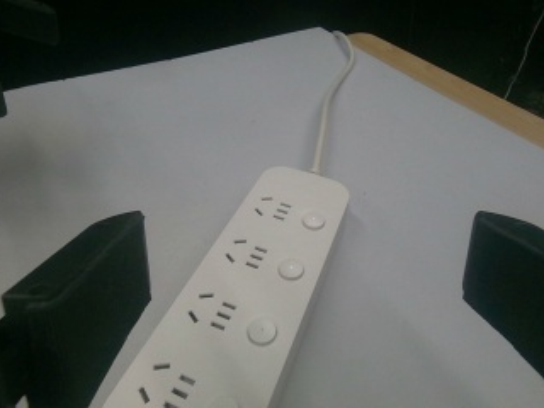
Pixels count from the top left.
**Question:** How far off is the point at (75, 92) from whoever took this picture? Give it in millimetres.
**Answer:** Roughly 418 mm

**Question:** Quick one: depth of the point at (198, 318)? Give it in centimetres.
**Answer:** Roughly 19.4 cm

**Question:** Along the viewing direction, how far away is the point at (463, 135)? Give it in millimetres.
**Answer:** Roughly 383 mm

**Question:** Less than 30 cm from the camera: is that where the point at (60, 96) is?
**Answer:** Nope

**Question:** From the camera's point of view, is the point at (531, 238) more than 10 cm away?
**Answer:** Nope

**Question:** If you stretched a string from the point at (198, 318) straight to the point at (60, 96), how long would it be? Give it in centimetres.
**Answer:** Roughly 34.7 cm

